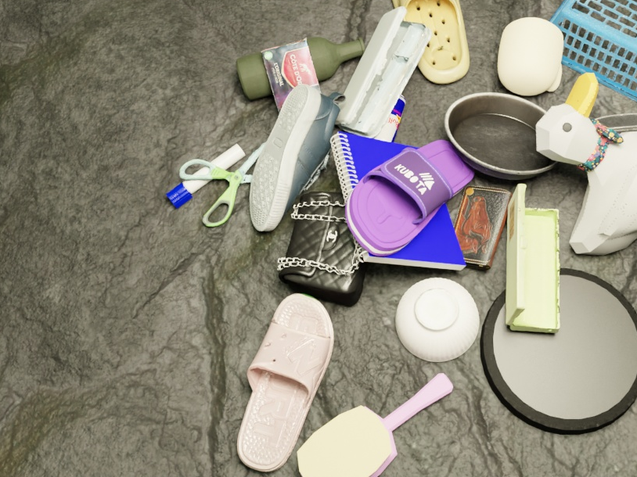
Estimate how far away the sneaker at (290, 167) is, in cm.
107.9
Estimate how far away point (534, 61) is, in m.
1.088
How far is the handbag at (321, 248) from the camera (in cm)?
101.3
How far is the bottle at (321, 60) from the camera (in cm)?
116.9
